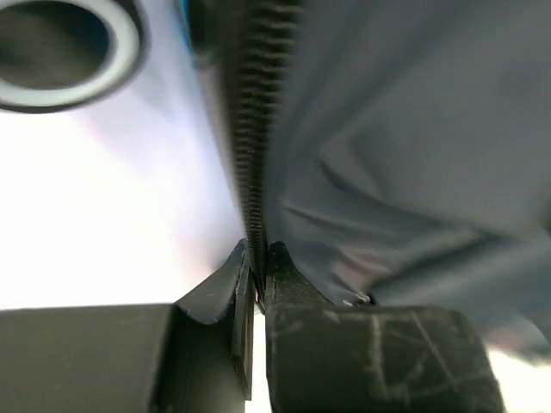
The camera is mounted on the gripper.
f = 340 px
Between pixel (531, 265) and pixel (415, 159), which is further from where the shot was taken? pixel (531, 265)
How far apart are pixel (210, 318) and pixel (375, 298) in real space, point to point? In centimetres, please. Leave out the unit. 32.0
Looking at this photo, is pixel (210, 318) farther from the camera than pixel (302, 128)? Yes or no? no
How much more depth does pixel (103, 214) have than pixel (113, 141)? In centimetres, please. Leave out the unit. 4.6
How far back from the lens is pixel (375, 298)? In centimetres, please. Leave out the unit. 35.6
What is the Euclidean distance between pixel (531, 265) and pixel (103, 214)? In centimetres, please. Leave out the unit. 40.5
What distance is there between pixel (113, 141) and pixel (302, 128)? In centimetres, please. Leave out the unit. 13.8
